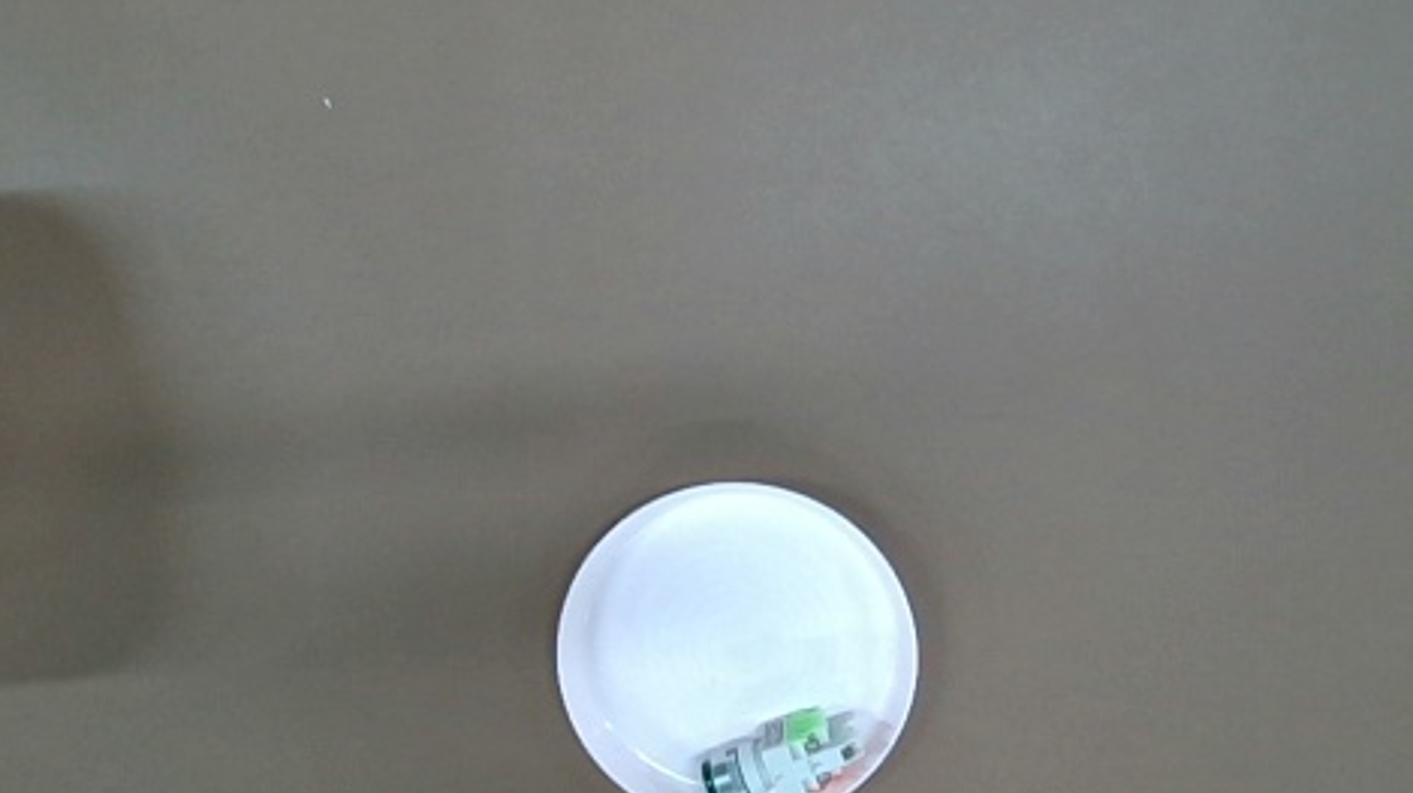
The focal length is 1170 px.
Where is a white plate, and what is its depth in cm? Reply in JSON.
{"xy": [733, 607], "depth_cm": 59.9}
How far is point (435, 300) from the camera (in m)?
0.588
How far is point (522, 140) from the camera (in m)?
0.576
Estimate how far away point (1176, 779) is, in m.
0.613
